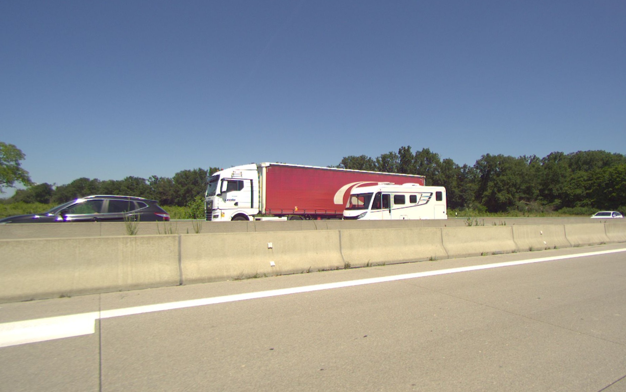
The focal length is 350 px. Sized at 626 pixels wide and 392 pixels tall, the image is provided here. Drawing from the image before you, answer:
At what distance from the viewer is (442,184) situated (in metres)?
23.1

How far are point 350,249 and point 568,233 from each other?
10687 mm

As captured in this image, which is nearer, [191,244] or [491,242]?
[191,244]

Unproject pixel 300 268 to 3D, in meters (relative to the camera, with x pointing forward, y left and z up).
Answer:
(7.19, 0.27, -1.42)

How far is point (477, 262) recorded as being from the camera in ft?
28.5

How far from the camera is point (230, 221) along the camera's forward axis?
8.99m

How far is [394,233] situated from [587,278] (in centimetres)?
394

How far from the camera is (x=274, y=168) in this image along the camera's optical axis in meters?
21.3

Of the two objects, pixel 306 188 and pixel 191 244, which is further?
pixel 306 188

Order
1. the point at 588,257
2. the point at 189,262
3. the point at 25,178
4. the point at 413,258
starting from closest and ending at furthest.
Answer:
the point at 189,262 → the point at 413,258 → the point at 588,257 → the point at 25,178

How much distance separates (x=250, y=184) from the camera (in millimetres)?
19977

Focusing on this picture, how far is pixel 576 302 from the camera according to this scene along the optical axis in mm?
5355

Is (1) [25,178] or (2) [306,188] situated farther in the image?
(1) [25,178]

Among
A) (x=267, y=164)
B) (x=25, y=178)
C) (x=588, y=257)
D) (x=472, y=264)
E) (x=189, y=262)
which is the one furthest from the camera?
(x=25, y=178)

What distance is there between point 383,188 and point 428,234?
11.9 meters

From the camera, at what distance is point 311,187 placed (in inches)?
878

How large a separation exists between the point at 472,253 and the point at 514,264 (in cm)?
172

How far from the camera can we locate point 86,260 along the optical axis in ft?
17.7

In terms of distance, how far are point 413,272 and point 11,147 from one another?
58.1 metres

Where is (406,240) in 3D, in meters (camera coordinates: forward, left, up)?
(9.16, -2.44, -1.12)

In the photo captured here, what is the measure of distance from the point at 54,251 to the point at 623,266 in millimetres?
12016

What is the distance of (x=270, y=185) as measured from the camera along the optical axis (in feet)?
68.5

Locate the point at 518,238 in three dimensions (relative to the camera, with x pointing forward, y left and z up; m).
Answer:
(11.92, -6.92, -1.36)
